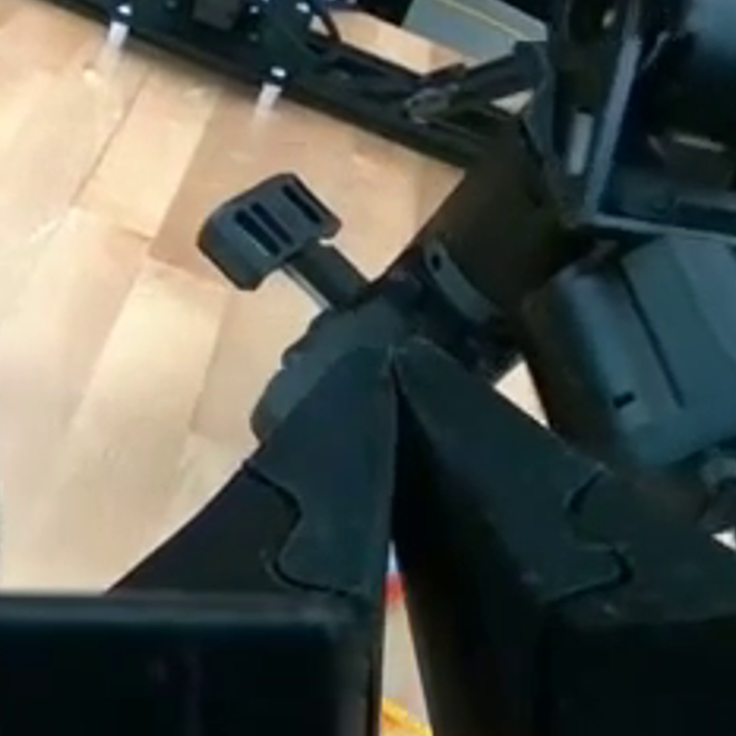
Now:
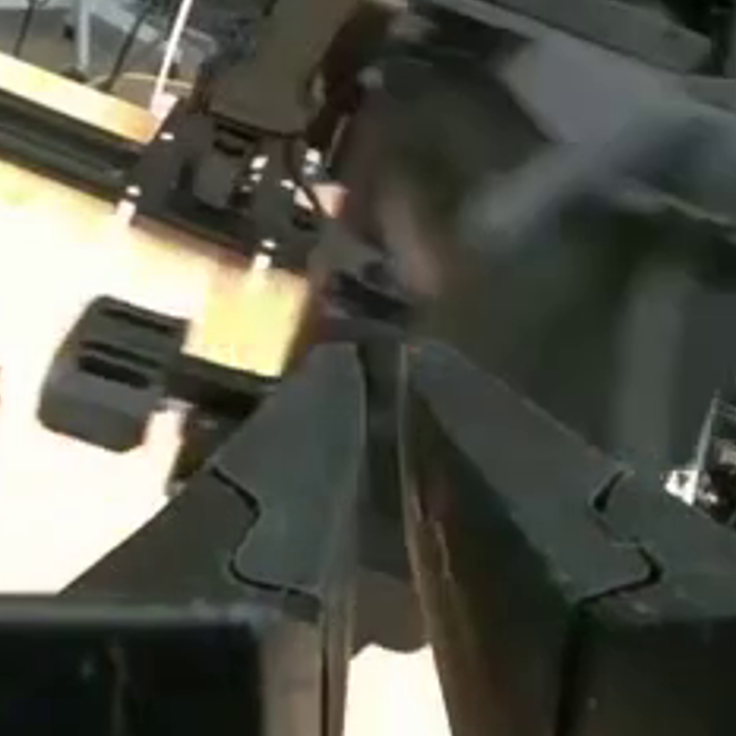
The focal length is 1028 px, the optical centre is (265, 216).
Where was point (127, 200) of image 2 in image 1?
[119, 20]
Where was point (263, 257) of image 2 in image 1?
[272, 87]
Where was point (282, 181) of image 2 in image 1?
[296, 4]
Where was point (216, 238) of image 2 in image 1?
[219, 65]
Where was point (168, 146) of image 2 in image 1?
out of view
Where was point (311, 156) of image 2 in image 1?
out of view
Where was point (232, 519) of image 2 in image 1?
on the gripper
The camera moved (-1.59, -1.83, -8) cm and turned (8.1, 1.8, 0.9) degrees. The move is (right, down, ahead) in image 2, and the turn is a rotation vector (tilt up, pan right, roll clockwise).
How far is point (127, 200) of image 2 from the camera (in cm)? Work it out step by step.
Same point in image 1: (119, 20)
Lens distortion: small
With the camera's turn undone = (119, 20) rotated by (-8.1, -1.8, -0.9) degrees = (87, 170)
Shift in x = 87 - 127 = -40 px
Pixels from centre = 87 - 265 = -178 px
Depth = (focal length * move right - pixels from centre * move ahead) / shift = (1028 * (-1.59) - (-178) * (-8)) / (-40) = (-1634.52 - 1424) / (-40) = -3058.52 / (-40) = 76.5 cm
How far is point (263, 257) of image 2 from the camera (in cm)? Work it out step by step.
Same point in image 1: (272, 87)
Lens distortion: small
With the camera's turn undone = (272, 87) rotated by (-8.1, -1.8, -0.9) degrees = (239, 233)
Shift in x = 239 - 263 = -24 px
Pixels from centre = 239 - 265 = -26 px
Depth = (focal length * move right - pixels from centre * move ahead) / shift = (1028 * (-1.59) - (-26) * (-8)) / (-24) = (-1634.52 - 208) / (-24) = -1842.52 / (-24) = 76.8 cm
